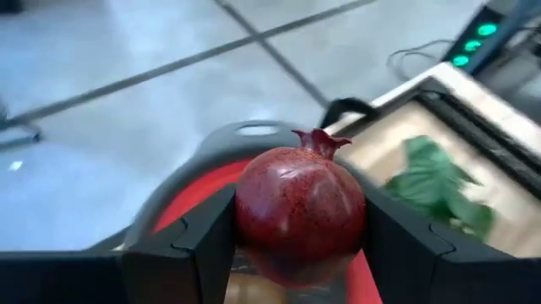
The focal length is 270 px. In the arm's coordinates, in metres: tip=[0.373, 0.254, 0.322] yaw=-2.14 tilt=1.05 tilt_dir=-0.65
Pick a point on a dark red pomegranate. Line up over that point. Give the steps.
Dark red pomegranate: pixel (301, 210)
Going straight down, the gripper lands at: (297, 202)
Gap right in the picture ≈ -0.004 m
Gap up in the picture ≈ -0.016 m
Picture right, in the arm's axes = (cos(yaw), sin(yaw)) = (cos(-2.14), sin(-2.14)) = (-0.539, -0.842)
Picture up, in the arm's axes = (-sin(yaw), cos(yaw)) = (0.842, -0.539)
Move = gap right × picture right + gap up × picture up = -0.004 × (-0.539, -0.842) + (-0.016) × (0.842, -0.539) = (-0.011, 0.012) m
Goal = tip + move = (0.373, 0.254) + (-0.011, 0.012) = (0.362, 0.266) m
Length of the move = √((-0.011)² + 0.012²) = 0.016 m
Lined up already (within 0.02 m)? 0.016 < 0.02, so yes
